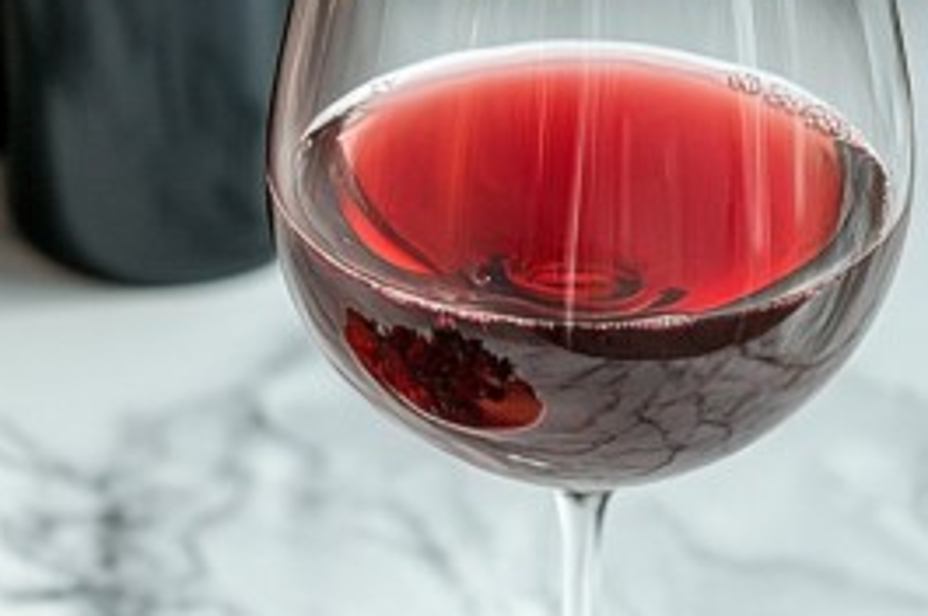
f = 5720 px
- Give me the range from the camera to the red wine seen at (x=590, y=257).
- Roughly 84.9 cm
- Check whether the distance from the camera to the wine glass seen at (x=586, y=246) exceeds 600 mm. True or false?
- True
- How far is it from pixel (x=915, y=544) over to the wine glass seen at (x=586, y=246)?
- Roughly 20.6 cm
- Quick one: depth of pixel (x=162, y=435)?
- Roughly 108.1 cm
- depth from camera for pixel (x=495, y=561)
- Roughly 104.2 cm
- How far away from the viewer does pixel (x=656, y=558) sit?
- Roughly 103.9 cm
